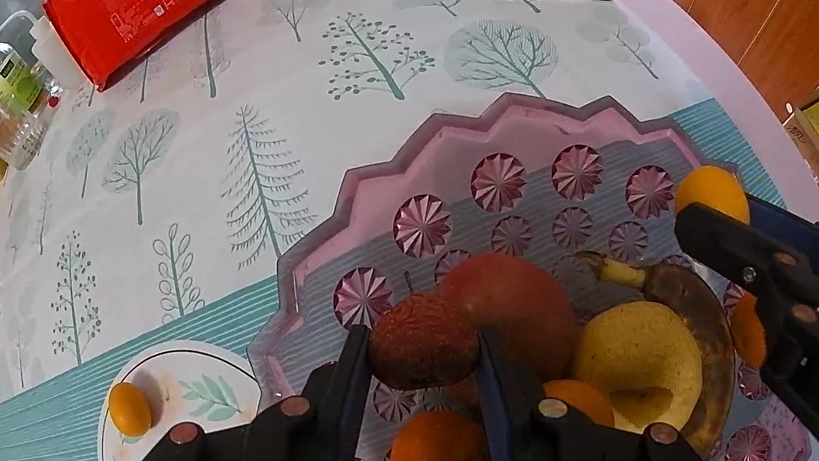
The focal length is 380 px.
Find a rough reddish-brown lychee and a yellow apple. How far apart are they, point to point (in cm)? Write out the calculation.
Rough reddish-brown lychee: pixel (423, 345), depth ≈ 10.2 cm
Yellow apple: pixel (640, 366), depth ≈ 12.1 cm
Offset in the image plane ≈ 8.7 cm
Depth offset = 12.1 − 10.2 = 1.9 cm
Straight-line distance = √(offset in the image plane² + depth offset²) = √(8.7² + 1.9²) = 8.9 cm
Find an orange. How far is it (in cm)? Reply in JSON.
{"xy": [438, 458], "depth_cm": 12.8}
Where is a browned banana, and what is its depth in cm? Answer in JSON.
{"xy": [707, 317], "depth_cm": 14.1}
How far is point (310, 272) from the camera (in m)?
0.14
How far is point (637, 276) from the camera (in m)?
0.17
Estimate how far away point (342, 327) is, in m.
0.15
